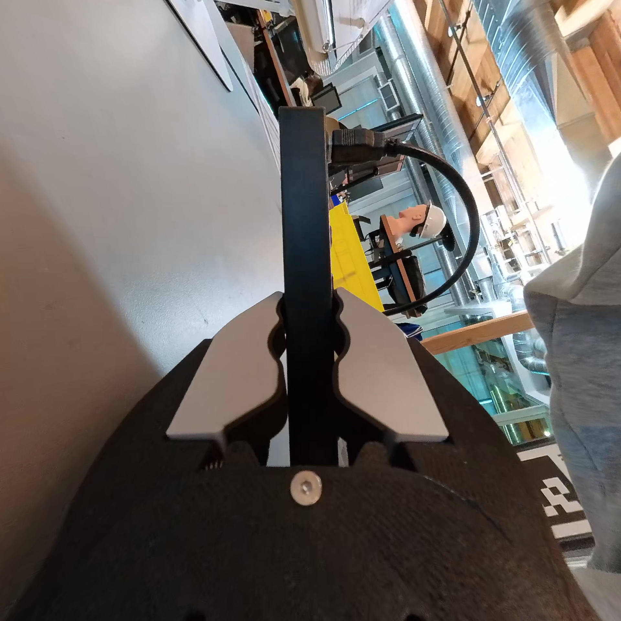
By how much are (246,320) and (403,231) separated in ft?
6.411

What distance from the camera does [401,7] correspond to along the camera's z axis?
15.080ft

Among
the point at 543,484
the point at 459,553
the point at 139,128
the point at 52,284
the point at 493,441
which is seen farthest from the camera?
the point at 543,484

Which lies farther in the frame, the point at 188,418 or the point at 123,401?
the point at 123,401

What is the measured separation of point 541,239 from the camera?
344.6cm

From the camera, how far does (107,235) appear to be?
10.8 centimetres

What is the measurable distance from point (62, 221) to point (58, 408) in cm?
6.4

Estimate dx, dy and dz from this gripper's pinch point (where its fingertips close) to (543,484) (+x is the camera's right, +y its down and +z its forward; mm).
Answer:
(630, 477, 558)

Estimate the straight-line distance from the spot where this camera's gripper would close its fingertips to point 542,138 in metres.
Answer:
3.295

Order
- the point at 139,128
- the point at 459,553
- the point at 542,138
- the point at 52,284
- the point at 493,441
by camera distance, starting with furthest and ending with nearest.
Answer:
the point at 542,138, the point at 139,128, the point at 52,284, the point at 493,441, the point at 459,553

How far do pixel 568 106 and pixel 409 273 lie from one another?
194.9 cm

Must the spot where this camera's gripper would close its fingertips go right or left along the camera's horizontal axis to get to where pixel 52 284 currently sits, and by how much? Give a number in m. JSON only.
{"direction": "left", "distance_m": 0.081}

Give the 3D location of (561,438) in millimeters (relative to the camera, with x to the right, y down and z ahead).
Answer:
(205, 105, 213)

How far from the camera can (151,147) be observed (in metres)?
0.155

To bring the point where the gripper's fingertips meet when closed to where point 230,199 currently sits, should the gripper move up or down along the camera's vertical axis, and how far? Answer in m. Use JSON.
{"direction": "up", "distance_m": 0.095}

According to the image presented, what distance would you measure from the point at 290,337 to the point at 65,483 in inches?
3.11

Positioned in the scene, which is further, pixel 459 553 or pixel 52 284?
pixel 52 284

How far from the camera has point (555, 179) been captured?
2278mm

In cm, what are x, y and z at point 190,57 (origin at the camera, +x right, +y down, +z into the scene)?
(-12.3, -25.9, 26.6)

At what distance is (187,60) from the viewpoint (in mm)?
255

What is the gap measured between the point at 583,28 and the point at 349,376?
169.02 inches

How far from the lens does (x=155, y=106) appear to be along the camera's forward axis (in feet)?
0.570

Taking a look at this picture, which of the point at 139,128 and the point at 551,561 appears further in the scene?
the point at 139,128

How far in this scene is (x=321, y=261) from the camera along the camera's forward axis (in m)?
0.112

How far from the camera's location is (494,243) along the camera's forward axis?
4.247 m

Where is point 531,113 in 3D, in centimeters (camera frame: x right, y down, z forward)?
(194.0, -172.9, 228.9)

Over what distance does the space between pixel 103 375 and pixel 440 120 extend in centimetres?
610.6
